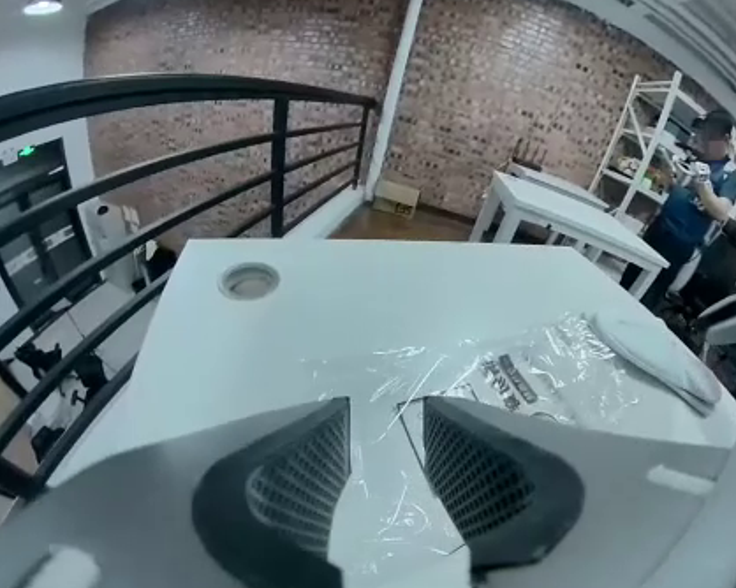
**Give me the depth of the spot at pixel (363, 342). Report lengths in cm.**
25.4

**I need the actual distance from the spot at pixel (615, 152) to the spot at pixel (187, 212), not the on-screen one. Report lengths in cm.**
328.2

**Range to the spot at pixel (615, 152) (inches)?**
68.3

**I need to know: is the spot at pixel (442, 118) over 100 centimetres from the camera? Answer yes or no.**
yes

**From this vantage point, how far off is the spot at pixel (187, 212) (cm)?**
76.5

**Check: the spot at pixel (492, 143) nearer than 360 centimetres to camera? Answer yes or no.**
yes

